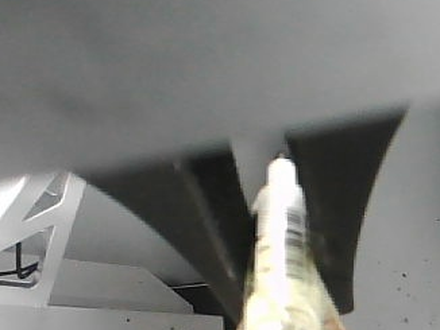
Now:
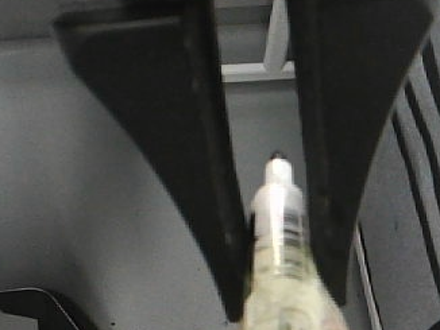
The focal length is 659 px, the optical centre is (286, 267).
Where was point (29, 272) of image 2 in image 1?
hidden
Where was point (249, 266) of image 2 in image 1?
moved
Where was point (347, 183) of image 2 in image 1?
moved
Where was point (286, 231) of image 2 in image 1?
moved
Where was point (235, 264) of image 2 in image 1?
moved
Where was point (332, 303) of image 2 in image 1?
moved
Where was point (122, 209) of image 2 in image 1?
hidden
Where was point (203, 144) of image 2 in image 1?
moved
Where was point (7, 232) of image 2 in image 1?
hidden
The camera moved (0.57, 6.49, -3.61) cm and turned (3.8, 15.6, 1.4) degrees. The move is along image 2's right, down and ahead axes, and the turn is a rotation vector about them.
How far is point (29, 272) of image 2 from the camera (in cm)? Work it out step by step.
Same point in image 1: hidden, so can't triangulate
Depth ≈ 111.9 cm
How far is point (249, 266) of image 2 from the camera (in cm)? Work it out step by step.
Same point in image 1: it moved, so can't triangulate
Depth ≈ 13.4 cm
